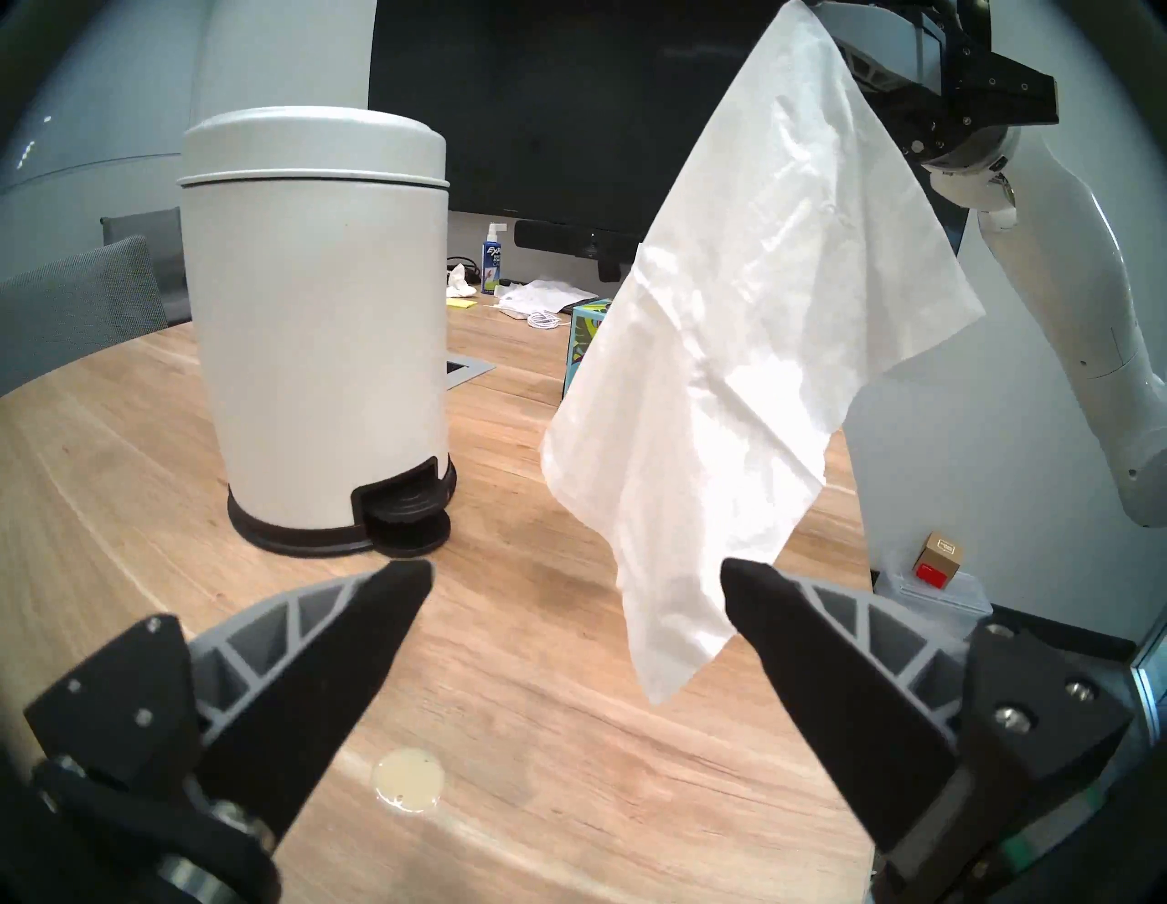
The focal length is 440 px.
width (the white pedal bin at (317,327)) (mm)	153
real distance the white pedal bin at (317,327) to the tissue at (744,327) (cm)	21.6
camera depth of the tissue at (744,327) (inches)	5.5
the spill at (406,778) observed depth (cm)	17.9
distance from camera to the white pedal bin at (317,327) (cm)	22.7
